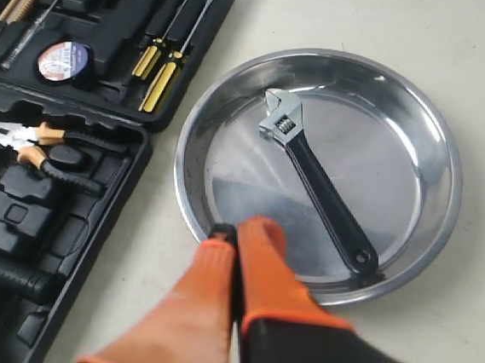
Q: For a two-finger grasp, how wide is the steel bowl?
A: 23.2 centimetres
Q: distance from camera to the case?
A: 35.3 centimetres
Q: What's the camera's distance to the steel bowl?
A: 39.2 centimetres
